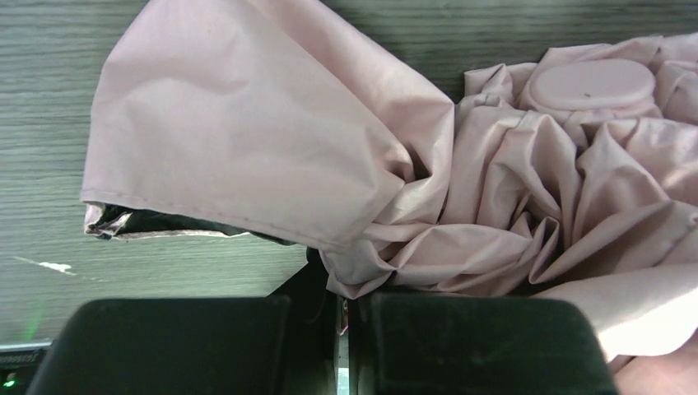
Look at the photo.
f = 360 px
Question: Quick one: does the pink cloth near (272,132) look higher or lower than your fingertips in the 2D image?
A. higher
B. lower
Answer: A

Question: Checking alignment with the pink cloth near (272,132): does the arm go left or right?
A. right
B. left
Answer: B

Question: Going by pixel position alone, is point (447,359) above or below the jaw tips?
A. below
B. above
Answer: A

